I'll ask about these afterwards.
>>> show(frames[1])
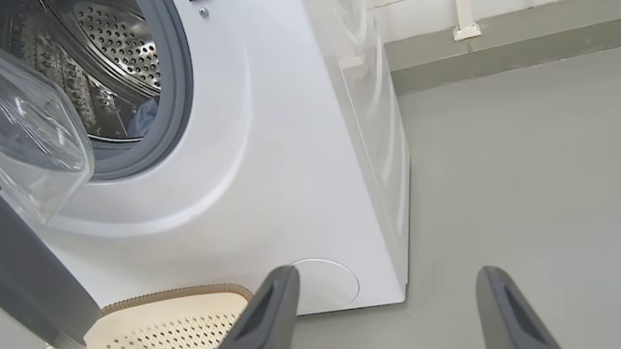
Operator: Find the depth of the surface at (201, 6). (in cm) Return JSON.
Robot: {"result_cm": 42}
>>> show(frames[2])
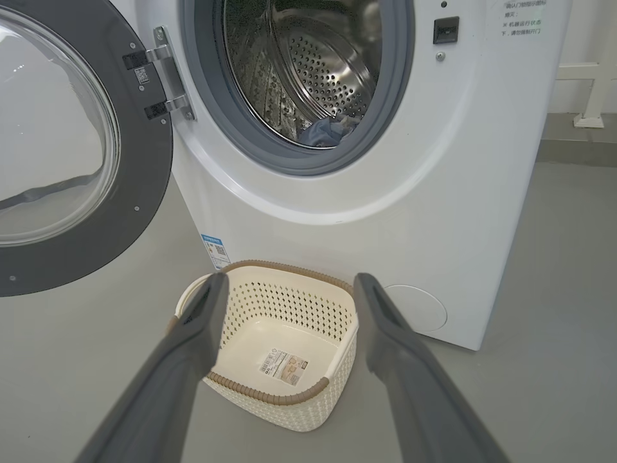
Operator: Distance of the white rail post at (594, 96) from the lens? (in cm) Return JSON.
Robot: {"result_cm": 86}
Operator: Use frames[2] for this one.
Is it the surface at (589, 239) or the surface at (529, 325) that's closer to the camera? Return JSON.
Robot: {"result": "surface at (529, 325)"}
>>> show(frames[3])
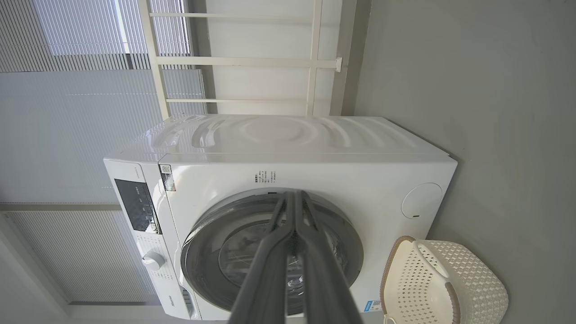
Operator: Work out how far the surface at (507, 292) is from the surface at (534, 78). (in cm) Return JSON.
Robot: {"result_cm": 35}
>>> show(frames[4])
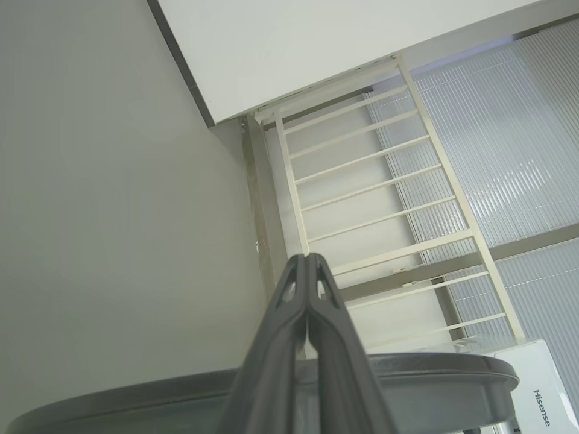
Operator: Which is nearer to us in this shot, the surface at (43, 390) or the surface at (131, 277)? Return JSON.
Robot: {"result": "surface at (43, 390)"}
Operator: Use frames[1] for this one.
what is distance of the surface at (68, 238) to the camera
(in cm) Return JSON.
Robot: {"result_cm": 61}
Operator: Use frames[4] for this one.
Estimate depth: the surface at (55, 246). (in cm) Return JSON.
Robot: {"result_cm": 59}
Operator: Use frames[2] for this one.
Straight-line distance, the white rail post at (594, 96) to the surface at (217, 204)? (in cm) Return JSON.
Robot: {"result_cm": 101}
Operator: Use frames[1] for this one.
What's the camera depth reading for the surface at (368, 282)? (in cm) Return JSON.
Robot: {"result_cm": 56}
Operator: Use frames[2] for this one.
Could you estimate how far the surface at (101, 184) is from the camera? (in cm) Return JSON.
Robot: {"result_cm": 43}
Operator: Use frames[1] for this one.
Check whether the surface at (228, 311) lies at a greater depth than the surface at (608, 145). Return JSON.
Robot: {"result": false}
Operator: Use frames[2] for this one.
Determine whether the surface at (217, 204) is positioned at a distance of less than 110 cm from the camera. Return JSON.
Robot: {"result": true}
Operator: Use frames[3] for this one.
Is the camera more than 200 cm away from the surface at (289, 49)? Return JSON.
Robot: {"result": false}
